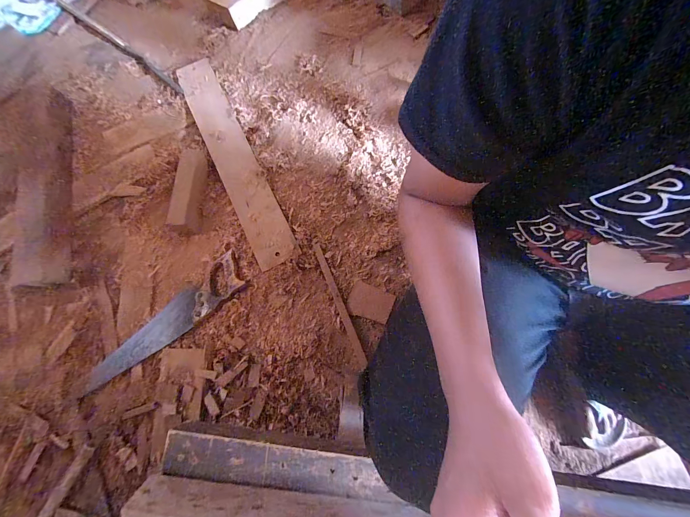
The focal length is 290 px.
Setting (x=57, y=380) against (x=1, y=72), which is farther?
(x=1, y=72)

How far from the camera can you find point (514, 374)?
0.33m

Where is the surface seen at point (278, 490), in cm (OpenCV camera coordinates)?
(-8.7, 30.7, 38.8)

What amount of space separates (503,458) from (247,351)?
0.61m

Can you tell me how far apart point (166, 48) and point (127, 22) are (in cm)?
22.8

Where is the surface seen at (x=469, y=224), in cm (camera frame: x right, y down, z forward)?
(14.2, -3.9, 33.7)

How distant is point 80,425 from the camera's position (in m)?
0.72

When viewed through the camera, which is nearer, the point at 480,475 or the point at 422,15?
the point at 480,475

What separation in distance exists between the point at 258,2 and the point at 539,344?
1.20 metres

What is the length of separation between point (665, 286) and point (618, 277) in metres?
0.04

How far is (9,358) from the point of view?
2.497ft

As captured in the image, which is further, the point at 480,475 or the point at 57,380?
the point at 57,380

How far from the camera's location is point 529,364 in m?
0.34

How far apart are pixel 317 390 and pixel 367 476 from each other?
0.29 meters

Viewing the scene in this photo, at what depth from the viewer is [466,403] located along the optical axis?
0.798 feet

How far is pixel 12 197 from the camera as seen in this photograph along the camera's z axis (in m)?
0.82

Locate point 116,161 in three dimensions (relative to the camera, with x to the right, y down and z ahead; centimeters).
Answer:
(-66.6, -28.3, 85.8)

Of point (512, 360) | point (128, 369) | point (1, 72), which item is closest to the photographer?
point (512, 360)

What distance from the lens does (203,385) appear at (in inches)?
26.97

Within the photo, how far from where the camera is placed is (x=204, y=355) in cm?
70.3

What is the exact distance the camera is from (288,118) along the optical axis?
0.89 metres

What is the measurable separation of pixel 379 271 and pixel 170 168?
681 mm

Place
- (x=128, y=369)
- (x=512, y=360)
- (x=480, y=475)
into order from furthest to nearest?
1. (x=128, y=369)
2. (x=512, y=360)
3. (x=480, y=475)
